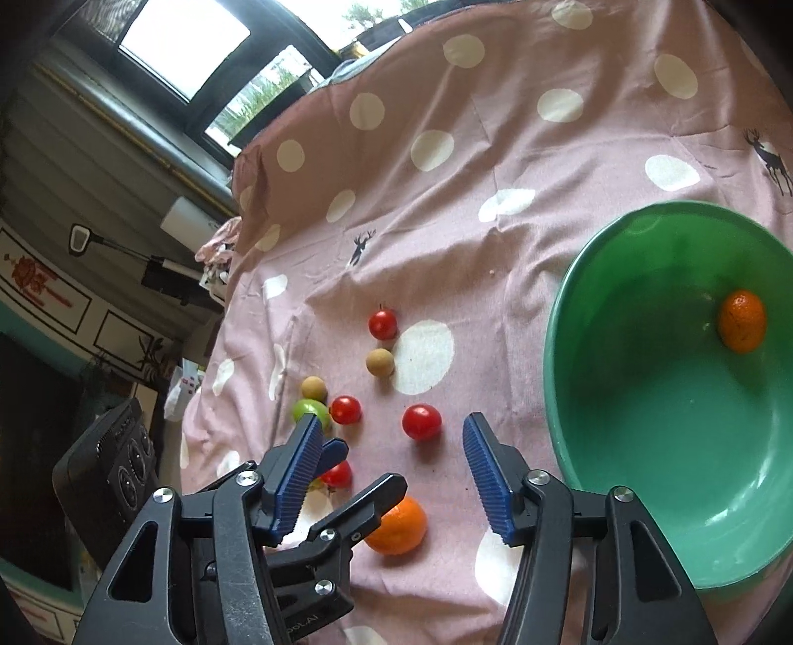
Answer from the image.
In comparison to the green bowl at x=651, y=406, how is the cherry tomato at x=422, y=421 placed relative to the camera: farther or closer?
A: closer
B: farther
B
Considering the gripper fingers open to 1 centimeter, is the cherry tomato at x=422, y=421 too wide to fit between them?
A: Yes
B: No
A
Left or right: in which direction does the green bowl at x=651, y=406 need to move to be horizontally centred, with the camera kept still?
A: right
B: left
B
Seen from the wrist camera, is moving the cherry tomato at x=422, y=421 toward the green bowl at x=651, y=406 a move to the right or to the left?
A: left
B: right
B
